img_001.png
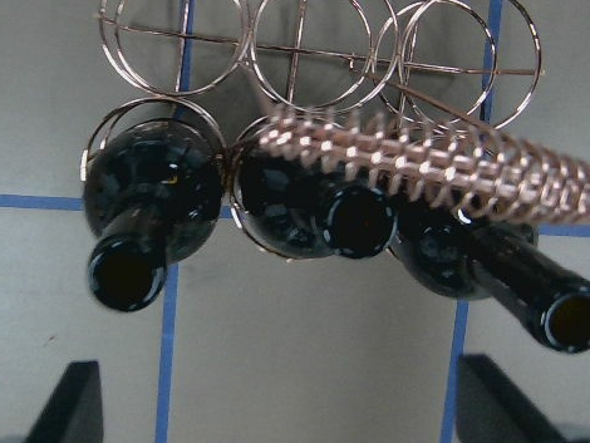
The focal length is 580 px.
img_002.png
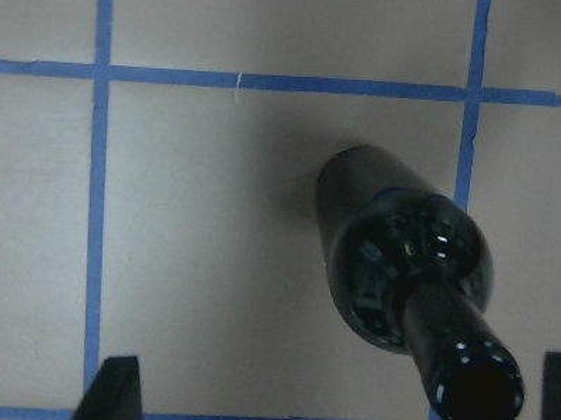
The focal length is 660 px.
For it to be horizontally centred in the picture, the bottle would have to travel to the left.
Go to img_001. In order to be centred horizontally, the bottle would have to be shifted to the right.
